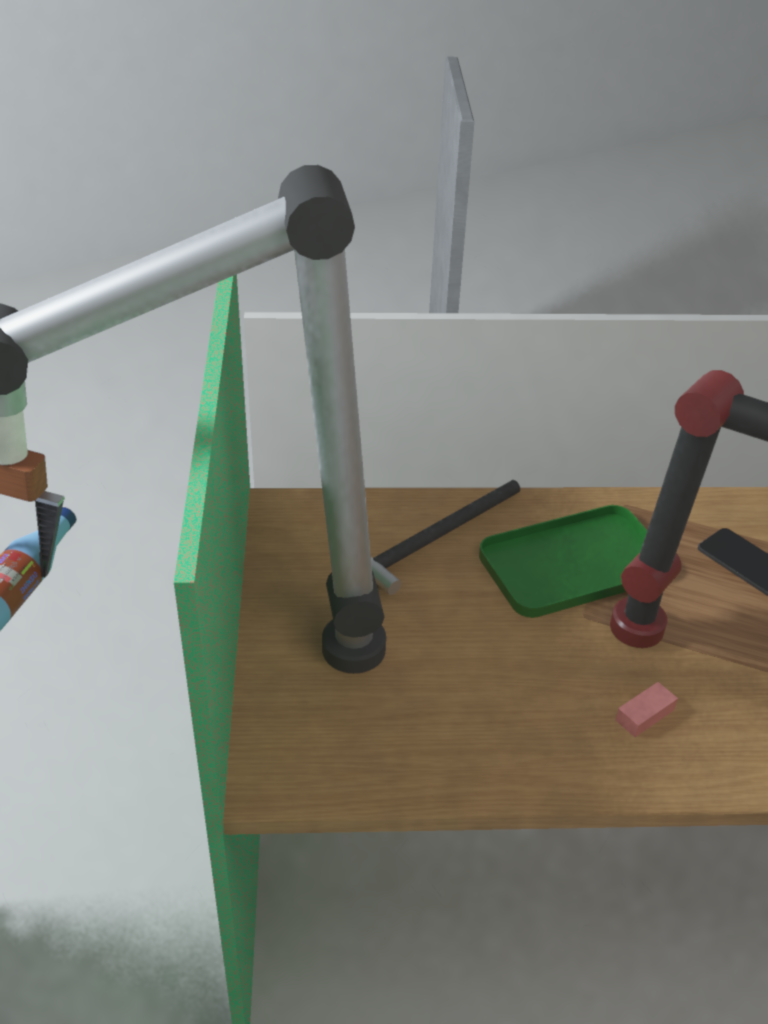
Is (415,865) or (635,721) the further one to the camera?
(415,865)

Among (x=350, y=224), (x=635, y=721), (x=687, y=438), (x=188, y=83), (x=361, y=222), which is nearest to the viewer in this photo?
(x=350, y=224)

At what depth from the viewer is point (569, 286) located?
12.182 feet

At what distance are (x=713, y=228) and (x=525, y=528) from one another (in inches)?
106.52

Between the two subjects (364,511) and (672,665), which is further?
(672,665)

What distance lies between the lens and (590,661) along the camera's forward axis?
159.6cm

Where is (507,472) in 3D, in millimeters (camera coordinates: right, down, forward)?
(252, -81, 2272)

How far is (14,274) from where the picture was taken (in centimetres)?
363.2

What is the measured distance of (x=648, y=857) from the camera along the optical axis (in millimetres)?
2089

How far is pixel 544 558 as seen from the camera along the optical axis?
175.2 cm

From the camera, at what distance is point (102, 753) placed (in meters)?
2.231

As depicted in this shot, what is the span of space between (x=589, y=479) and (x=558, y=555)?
57.1 cm

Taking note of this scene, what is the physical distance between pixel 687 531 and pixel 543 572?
270 millimetres

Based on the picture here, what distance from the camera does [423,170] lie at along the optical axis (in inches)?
164.90

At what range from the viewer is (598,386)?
2140 mm

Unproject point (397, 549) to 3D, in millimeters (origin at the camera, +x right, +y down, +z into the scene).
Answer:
(21, 58, 1726)

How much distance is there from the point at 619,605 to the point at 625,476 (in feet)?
2.320
